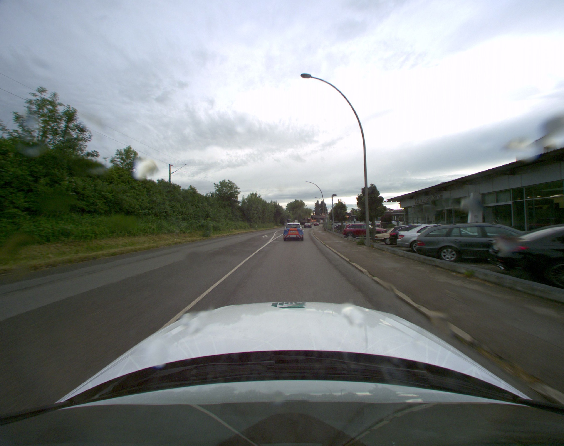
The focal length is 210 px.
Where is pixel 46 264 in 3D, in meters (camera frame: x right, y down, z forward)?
(-8.34, 1.46, 7.36)

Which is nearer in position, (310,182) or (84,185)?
(84,185)

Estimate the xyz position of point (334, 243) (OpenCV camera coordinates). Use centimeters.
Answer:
(335, 145, 1441)

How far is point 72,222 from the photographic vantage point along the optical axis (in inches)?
420

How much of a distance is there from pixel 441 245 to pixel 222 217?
2862 cm

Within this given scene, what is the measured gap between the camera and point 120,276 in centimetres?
598

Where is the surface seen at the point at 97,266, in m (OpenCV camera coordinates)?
(-6.68, 1.54, 7.47)

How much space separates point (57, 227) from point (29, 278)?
5.04 m

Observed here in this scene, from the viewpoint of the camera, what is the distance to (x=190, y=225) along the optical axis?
21786 mm

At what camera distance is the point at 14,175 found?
9.07 metres

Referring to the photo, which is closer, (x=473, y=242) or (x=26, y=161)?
(x=473, y=242)

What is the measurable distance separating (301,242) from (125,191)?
13.8m

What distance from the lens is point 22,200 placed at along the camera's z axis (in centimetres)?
903

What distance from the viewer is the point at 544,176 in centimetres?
1378

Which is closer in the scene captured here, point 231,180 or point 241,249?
point 241,249

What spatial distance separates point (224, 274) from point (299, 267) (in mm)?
2422

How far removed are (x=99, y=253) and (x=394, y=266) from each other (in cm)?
1208

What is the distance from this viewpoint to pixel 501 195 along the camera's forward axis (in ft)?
56.4

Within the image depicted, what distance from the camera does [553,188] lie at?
17.9 meters

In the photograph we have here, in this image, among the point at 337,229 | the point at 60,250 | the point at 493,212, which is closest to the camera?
the point at 60,250

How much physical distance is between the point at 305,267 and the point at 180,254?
6633 millimetres

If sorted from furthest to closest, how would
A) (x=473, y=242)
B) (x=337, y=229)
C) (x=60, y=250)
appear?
(x=337, y=229)
(x=60, y=250)
(x=473, y=242)

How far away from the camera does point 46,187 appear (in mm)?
10054
